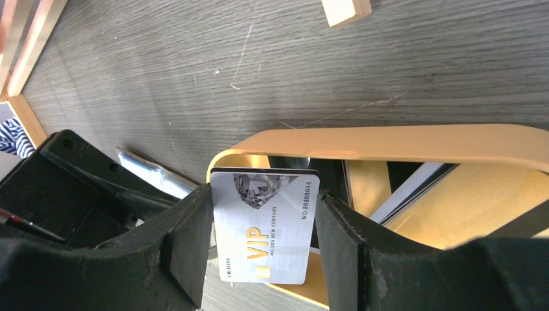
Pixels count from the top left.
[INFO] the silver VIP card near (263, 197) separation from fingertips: 0.7 centimeters
